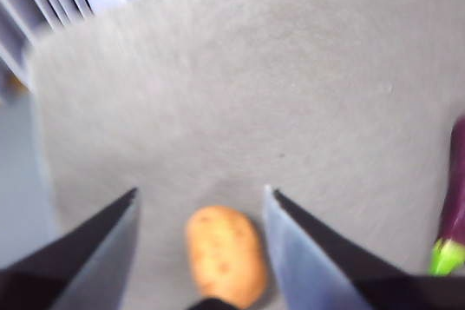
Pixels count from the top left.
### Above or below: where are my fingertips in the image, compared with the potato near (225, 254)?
above

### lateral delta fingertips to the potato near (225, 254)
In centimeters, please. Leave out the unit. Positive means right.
+1.6

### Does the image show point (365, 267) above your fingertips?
no

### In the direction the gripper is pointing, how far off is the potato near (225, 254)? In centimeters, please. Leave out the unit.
15.7

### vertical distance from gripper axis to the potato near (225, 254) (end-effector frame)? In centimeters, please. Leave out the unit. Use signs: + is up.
-15.7

